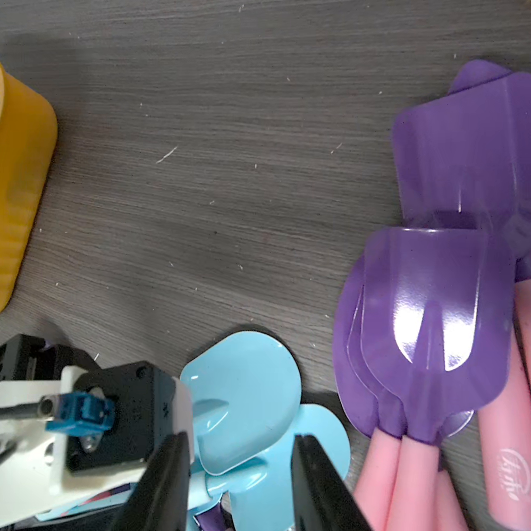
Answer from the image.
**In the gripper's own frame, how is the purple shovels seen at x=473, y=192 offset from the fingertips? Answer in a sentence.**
You'd move 115 mm right, 30 mm up and 114 mm forward.

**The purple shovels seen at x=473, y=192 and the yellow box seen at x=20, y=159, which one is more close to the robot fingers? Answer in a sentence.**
The purple shovels are nearer.

